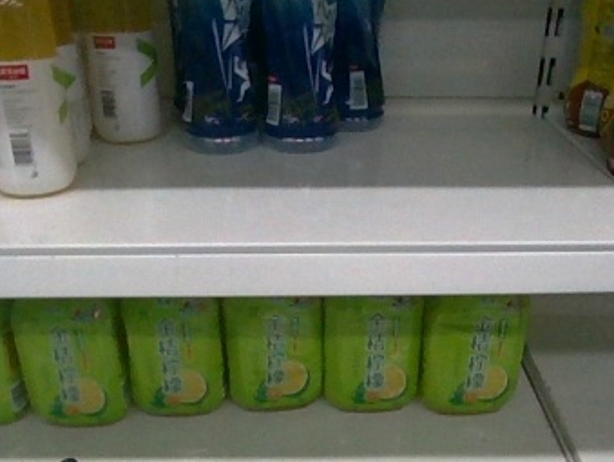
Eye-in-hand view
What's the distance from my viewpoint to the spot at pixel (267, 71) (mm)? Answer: 658 mm
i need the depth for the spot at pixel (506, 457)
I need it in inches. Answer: 26.2 in
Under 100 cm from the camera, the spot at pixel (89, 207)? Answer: Yes
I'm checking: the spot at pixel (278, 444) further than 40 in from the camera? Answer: No
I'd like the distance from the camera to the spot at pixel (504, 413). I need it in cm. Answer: 72.3 cm
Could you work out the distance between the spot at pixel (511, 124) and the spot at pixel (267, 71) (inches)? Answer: 10.6 in
